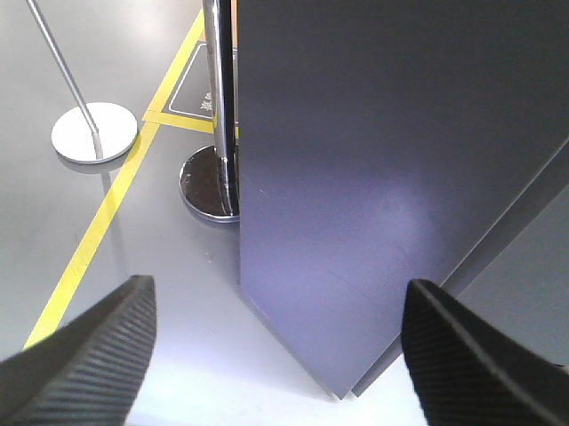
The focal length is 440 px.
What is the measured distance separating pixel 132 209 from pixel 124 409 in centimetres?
130.0

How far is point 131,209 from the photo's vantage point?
4.384ft

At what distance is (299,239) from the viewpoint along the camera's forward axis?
0.674 meters

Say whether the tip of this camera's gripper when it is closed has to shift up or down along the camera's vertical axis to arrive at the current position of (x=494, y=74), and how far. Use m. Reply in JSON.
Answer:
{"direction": "up", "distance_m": 0.121}

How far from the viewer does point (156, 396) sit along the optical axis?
1.034m

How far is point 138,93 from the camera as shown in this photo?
5.364 feet

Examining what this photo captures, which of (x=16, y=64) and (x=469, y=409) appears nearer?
(x=469, y=409)

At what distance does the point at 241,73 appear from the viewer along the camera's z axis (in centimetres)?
53.8

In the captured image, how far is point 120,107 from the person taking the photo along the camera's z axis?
1.536 metres

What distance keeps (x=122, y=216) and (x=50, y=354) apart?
52.00 inches

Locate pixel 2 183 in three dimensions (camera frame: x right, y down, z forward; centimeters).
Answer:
(-87.2, -4.8, 136.9)

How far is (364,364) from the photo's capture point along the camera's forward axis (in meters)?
0.823

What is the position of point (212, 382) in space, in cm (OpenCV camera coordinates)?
(-16.9, 44.4, 105.9)

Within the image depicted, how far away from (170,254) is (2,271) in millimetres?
445

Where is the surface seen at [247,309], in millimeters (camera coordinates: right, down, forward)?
(-95, 298, 1171)

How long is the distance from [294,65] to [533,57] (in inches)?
9.45

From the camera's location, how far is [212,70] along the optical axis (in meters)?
1.035

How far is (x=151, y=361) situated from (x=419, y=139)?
3.034 feet

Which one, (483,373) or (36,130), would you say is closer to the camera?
(483,373)

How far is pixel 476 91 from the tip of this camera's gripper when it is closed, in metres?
0.285

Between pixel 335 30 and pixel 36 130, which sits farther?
pixel 36 130

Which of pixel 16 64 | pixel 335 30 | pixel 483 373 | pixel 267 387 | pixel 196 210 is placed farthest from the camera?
pixel 16 64

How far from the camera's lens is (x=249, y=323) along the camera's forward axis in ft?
3.759

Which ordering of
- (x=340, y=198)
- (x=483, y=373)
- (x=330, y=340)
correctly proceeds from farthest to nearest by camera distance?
(x=330, y=340) > (x=340, y=198) > (x=483, y=373)

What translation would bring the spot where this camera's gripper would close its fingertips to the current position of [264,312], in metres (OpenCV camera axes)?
(-0.046, 0.252, 0.955)

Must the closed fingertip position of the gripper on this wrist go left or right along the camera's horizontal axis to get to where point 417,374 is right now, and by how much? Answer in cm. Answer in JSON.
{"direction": "right", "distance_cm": 3.3}

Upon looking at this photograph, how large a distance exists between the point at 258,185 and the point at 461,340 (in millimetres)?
587
